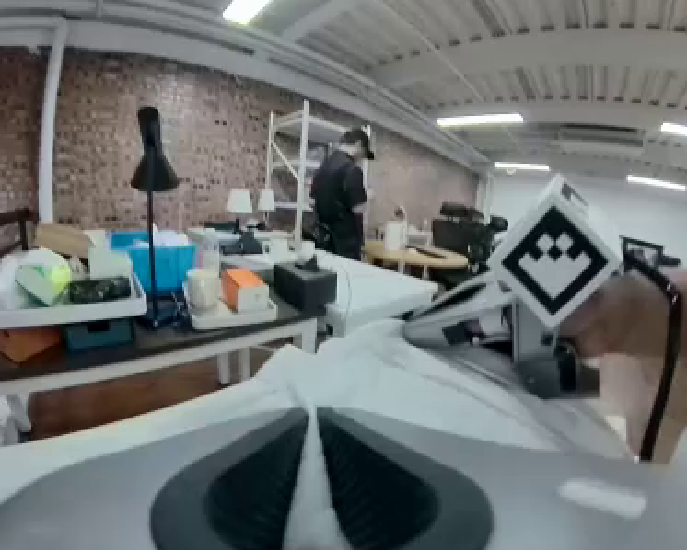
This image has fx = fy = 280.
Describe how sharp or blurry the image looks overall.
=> Somewhat soft and blurry
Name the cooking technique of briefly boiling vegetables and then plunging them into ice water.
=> Blanching
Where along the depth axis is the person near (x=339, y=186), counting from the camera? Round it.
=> about 1.7 meters
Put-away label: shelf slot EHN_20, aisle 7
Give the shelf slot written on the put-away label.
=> EHN_20
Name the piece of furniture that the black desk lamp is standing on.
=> A dark-topped table
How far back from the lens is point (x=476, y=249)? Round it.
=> about 3.5 meters
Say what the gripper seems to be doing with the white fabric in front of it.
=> Handling or gripping the cloth
